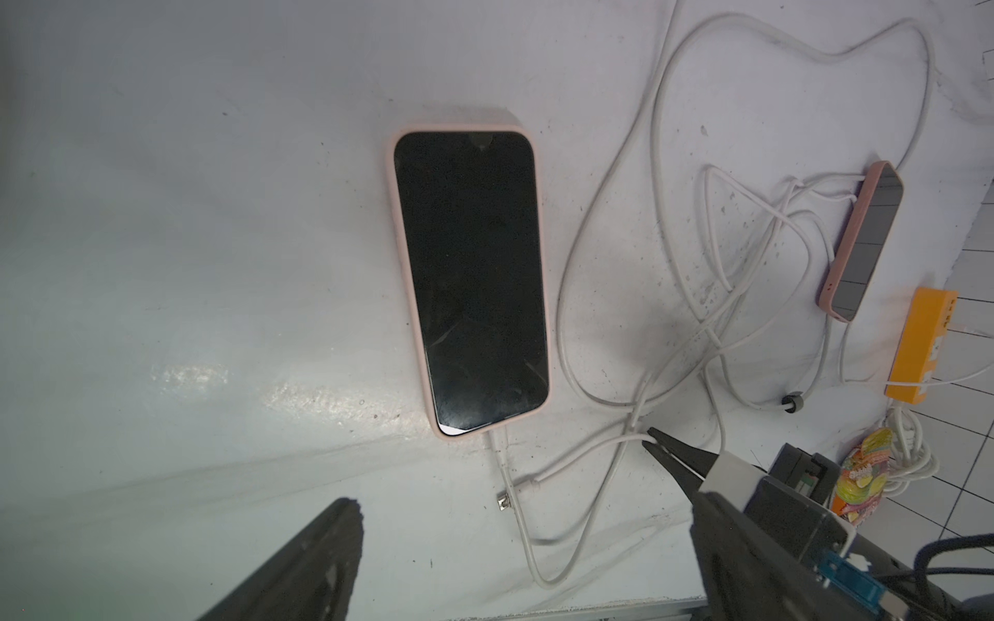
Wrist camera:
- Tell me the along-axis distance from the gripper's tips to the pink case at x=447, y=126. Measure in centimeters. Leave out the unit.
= 11.8
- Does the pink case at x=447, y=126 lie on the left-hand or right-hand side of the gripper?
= left
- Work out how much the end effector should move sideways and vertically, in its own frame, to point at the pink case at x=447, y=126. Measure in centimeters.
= left 3.1, then up 8.7
